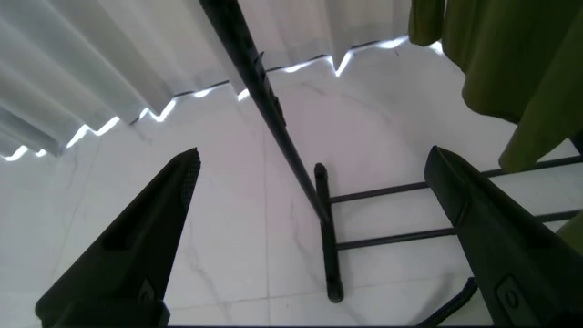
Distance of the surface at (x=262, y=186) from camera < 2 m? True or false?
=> True
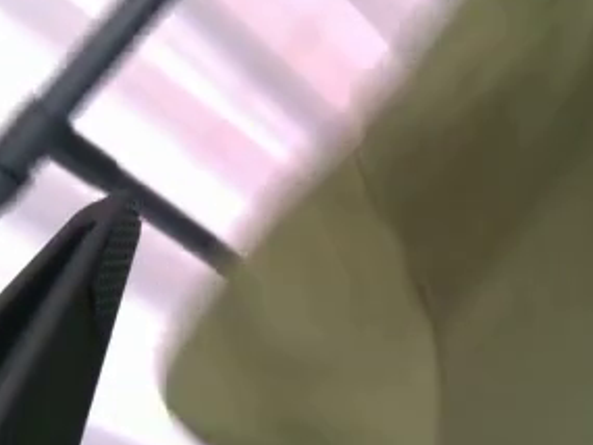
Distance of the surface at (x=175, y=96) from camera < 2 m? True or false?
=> True
